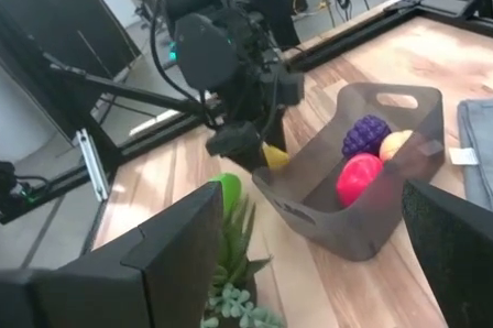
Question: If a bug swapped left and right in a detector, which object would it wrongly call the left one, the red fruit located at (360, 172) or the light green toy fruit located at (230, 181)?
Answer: the red fruit

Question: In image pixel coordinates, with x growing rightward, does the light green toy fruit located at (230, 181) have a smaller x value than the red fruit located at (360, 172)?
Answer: yes

